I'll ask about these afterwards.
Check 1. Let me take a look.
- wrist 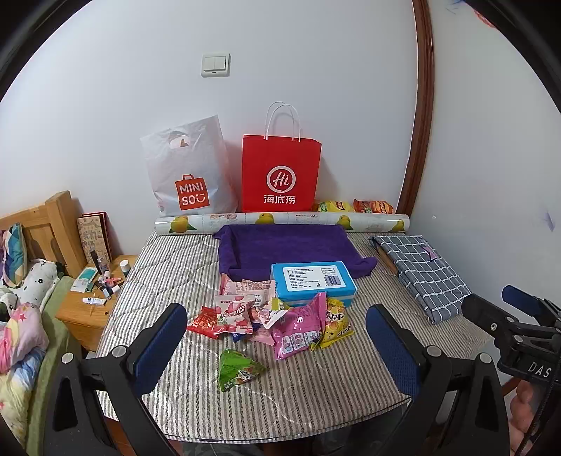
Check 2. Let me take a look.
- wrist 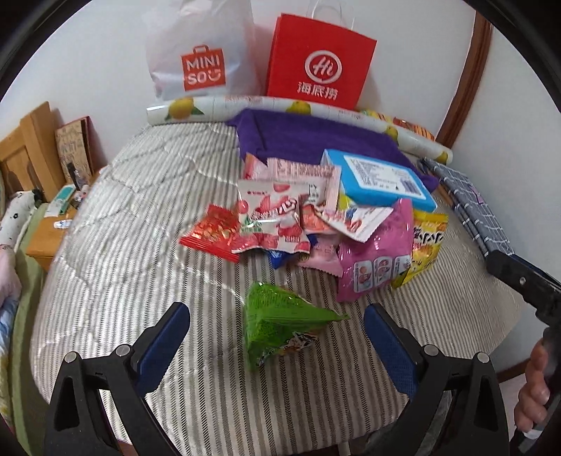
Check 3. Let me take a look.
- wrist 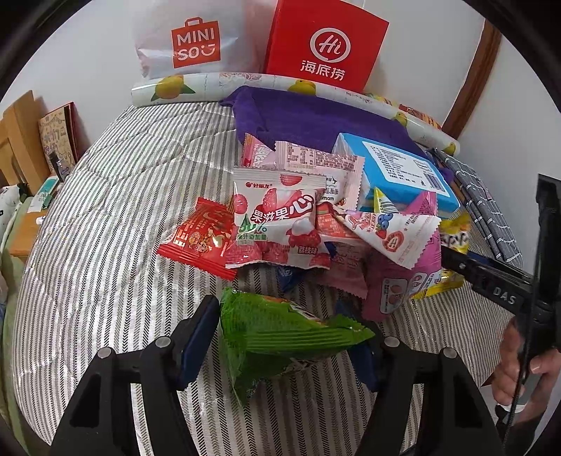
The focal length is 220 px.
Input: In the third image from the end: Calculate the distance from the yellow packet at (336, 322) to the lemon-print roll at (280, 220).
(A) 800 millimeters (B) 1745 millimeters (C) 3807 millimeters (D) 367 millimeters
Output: (D)
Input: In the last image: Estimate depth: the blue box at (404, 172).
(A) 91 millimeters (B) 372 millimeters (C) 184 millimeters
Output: (C)
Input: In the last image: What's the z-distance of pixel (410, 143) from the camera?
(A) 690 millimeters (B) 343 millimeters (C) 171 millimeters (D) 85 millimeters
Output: (B)
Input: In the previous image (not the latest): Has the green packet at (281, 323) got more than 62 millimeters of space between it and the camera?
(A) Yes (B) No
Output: (A)
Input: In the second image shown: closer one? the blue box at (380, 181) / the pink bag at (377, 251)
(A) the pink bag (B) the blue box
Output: (A)
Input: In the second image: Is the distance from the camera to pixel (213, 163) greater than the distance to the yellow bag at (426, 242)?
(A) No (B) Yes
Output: (B)
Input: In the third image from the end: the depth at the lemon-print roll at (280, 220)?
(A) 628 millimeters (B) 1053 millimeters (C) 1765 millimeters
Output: (A)
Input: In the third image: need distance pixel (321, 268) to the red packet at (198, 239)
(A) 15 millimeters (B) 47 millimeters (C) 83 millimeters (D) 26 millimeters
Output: (C)
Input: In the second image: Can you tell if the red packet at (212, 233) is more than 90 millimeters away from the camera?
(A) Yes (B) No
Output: (A)
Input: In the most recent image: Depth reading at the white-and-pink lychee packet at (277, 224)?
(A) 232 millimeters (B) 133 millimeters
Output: (B)
